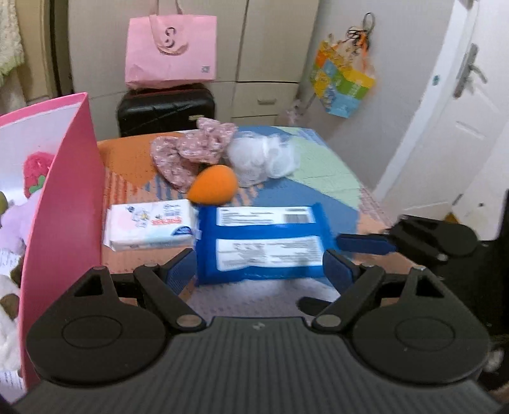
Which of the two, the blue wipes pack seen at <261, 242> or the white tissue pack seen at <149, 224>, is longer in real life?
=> the blue wipes pack
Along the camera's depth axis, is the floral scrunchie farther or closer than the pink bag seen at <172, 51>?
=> closer
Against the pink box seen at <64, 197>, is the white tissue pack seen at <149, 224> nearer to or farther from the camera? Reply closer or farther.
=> farther
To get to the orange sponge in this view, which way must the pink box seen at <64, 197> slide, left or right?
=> right
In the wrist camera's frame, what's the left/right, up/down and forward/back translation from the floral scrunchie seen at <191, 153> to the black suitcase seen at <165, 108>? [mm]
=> left 231 mm, up 243 mm and forward 466 mm
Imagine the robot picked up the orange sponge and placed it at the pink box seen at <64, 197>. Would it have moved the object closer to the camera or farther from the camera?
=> closer
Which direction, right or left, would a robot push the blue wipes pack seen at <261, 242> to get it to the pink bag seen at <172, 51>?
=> left
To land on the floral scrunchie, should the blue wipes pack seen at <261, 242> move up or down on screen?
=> up
